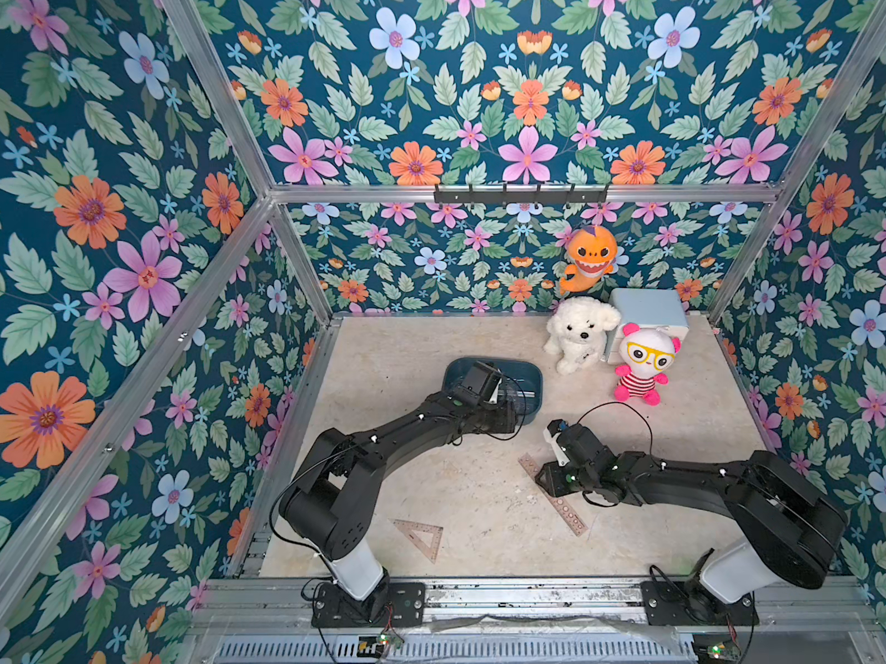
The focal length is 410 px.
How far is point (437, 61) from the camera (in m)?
0.758
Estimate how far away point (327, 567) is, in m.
0.549
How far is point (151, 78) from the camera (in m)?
0.663
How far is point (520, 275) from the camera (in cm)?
116.4
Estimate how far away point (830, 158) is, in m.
0.840
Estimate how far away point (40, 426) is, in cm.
50.6
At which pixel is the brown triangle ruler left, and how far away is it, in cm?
(408, 528), 84.7 cm
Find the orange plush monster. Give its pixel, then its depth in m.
(593, 250), 0.986 m
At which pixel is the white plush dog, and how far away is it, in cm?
(578, 327), 96.8 cm
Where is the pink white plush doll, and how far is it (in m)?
(648, 355), 0.943 m
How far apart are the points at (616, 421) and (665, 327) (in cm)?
25.9
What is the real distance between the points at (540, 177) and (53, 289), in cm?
85.1
